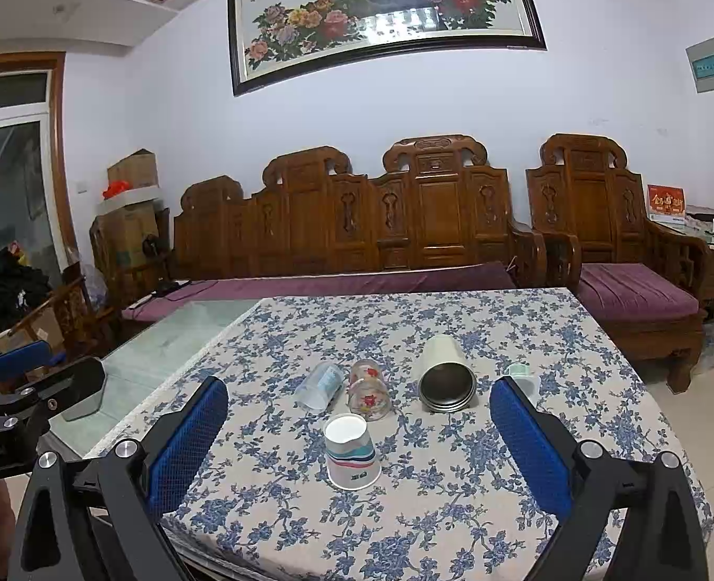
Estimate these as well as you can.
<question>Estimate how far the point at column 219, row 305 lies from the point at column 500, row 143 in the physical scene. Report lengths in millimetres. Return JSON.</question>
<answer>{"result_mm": 1473}</answer>
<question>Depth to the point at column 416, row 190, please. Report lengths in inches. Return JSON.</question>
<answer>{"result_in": 60.3}</answer>
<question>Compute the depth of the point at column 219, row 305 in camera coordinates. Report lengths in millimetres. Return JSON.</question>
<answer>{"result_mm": 1110}</answer>
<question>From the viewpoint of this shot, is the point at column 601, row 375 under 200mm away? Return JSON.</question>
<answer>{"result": false}</answer>
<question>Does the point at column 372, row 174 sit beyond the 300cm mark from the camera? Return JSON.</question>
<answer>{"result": false}</answer>
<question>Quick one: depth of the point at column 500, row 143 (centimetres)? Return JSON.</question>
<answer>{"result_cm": 138.2}</answer>
